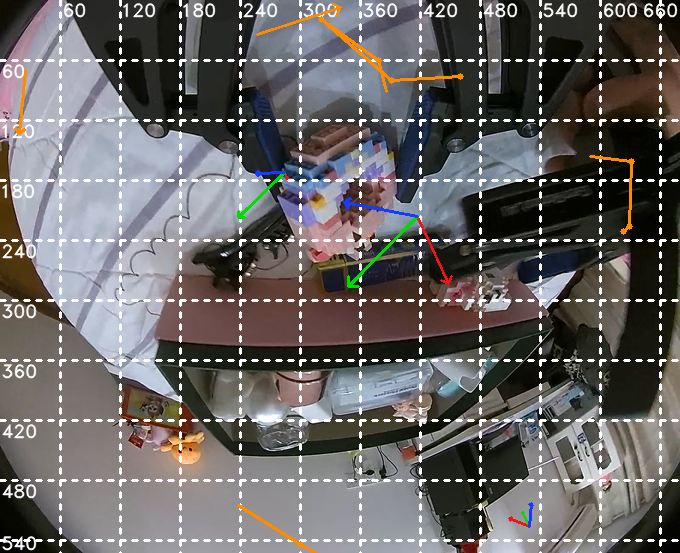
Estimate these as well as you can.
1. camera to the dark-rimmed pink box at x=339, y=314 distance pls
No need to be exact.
14 centimeters
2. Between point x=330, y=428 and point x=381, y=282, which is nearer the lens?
Point x=381, y=282
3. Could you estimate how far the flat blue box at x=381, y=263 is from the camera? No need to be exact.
14 centimeters
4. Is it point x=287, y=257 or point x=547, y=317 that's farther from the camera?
Point x=547, y=317
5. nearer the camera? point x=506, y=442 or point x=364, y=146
Point x=364, y=146
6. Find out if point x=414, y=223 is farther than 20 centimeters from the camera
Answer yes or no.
No
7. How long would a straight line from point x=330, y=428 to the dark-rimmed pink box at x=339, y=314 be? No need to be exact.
23 centimeters
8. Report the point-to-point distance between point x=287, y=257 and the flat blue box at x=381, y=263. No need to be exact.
5 centimeters
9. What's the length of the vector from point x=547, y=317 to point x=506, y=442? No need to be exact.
173 centimeters
